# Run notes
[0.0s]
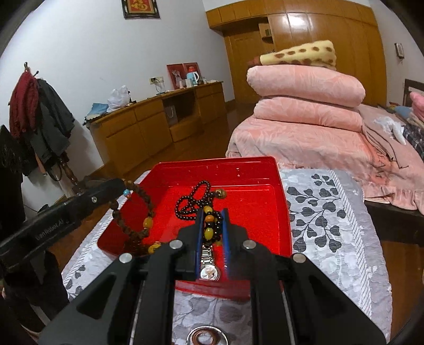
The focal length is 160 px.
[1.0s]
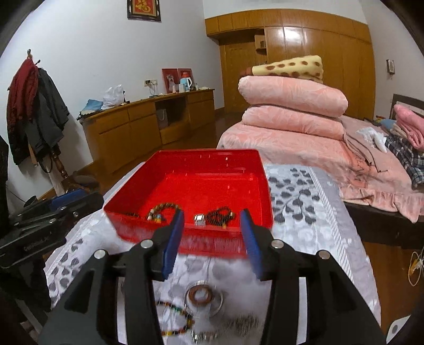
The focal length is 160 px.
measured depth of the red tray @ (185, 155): 15.2 in.
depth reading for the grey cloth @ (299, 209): 10.6 in.
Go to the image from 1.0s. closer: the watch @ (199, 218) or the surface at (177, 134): The watch @ (199, 218).
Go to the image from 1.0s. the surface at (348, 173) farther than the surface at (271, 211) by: 14.3 in.
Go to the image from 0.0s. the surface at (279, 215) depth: 9.6 in.
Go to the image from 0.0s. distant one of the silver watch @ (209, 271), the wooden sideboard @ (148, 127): The wooden sideboard.
